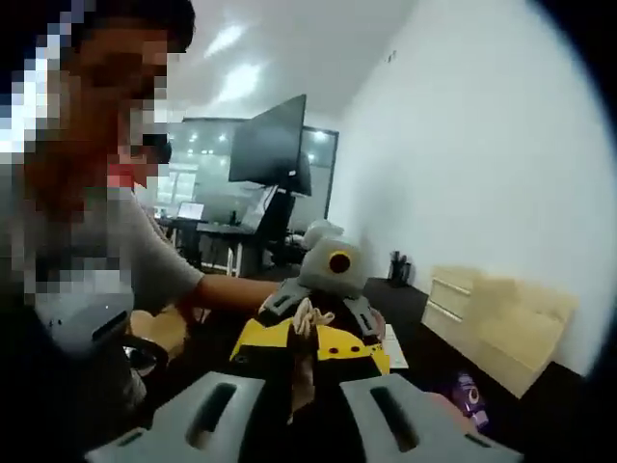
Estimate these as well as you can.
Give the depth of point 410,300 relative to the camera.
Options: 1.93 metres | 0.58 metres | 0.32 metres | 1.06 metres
0.58 metres
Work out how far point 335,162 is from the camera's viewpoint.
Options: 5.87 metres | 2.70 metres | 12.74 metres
2.70 metres
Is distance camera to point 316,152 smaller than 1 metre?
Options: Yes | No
No
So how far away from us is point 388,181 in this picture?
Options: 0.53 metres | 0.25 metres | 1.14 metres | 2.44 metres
1.14 metres
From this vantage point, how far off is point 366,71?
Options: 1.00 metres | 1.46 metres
1.46 metres
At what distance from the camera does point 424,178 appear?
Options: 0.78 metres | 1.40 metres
0.78 metres
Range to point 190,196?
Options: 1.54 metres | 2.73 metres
2.73 metres
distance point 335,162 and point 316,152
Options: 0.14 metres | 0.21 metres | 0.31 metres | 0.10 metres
0.31 metres
